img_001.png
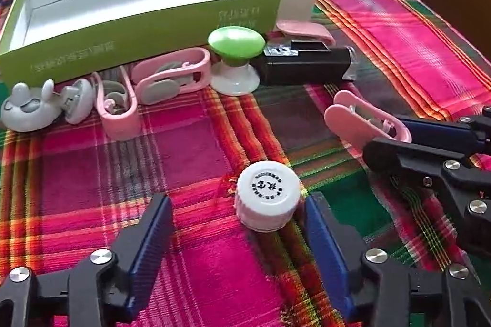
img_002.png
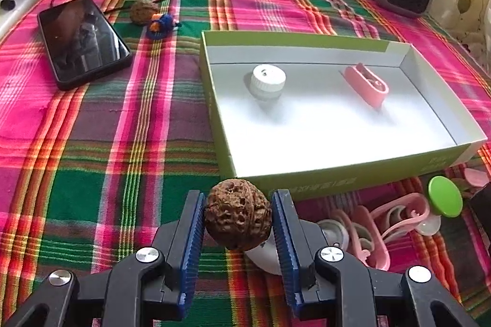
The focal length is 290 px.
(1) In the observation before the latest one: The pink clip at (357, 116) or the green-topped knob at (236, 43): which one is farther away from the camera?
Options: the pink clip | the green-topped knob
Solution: the green-topped knob
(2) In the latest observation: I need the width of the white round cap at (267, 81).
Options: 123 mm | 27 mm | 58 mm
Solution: 27 mm
